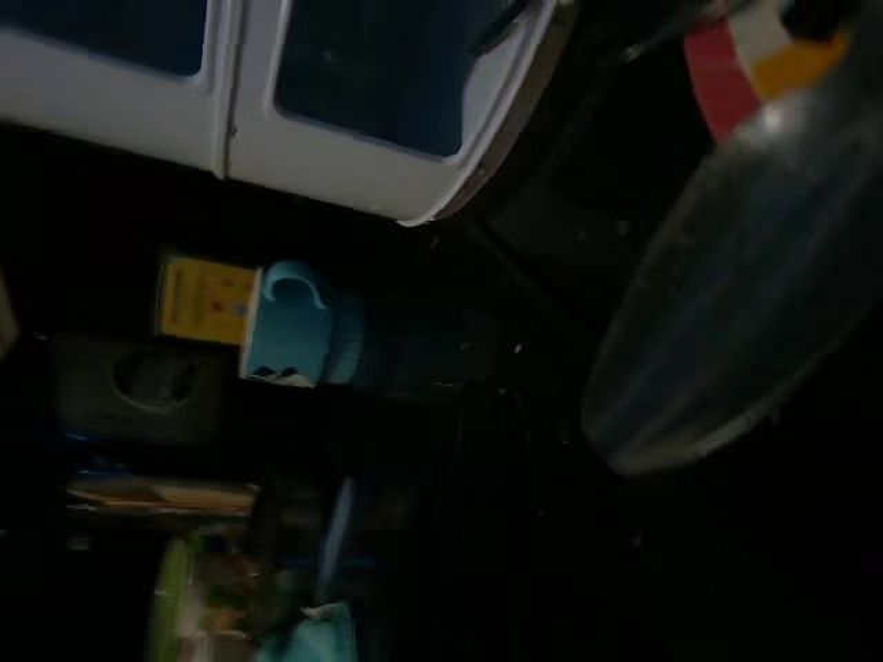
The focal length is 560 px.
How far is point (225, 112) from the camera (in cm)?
21.7
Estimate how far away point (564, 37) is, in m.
0.202
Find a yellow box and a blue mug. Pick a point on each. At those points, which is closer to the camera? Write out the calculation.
Yellow box: at (206, 295), depth ≈ 50.8 cm
Blue mug: at (298, 341), depth ≈ 41.2 cm
Compare the depths: 41.2 < 50.8
Answer: blue mug
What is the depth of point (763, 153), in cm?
9.6
